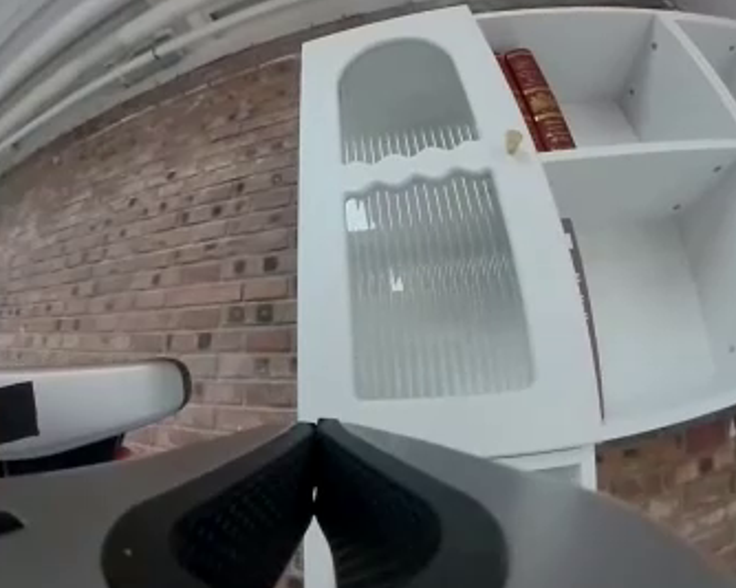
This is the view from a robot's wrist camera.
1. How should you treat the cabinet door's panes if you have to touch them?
Gently, without pressing hard
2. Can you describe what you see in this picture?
Your dark gripper is in front of a white cabinet with a paned door and open shelves holding a few books, with a brick surface and pipes in the background.
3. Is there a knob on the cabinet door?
Yes, the cabinet door has a small knob.
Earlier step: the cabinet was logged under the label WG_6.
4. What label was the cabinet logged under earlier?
WG_6
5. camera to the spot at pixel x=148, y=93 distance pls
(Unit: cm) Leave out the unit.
109.2
